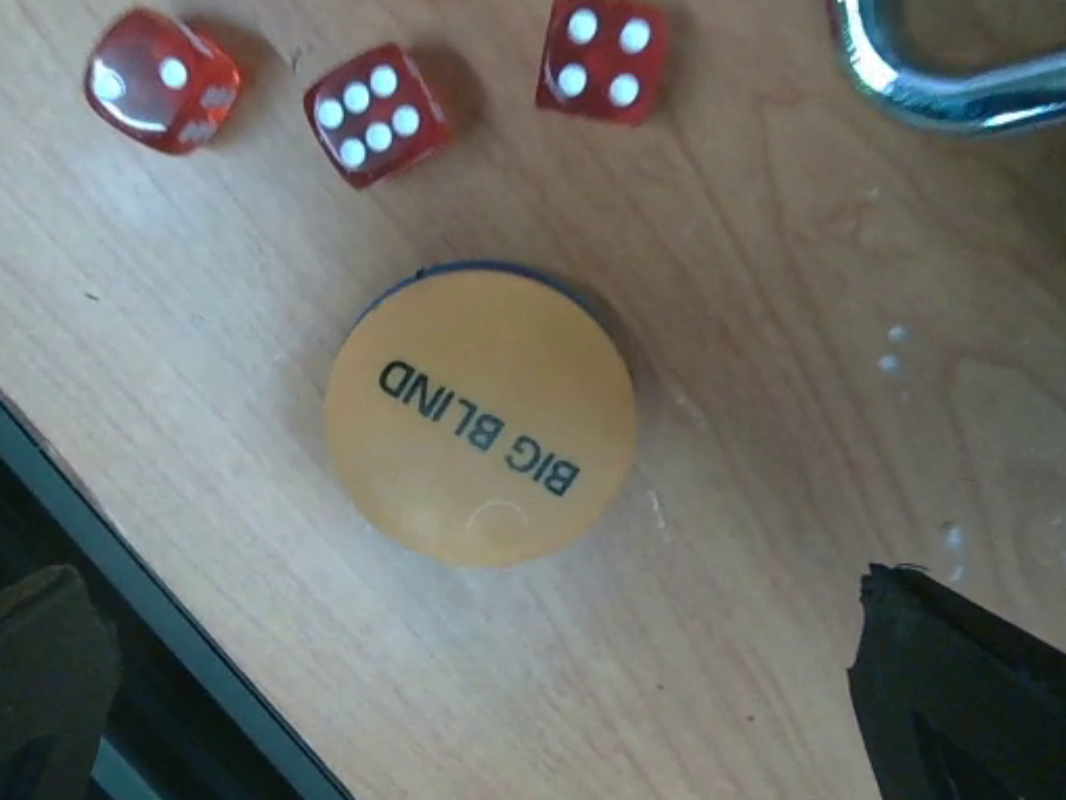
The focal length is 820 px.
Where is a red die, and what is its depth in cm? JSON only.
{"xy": [162, 84], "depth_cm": 11.2}
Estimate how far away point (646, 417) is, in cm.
13.4
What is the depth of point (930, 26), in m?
0.118
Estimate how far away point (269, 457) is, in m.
0.141
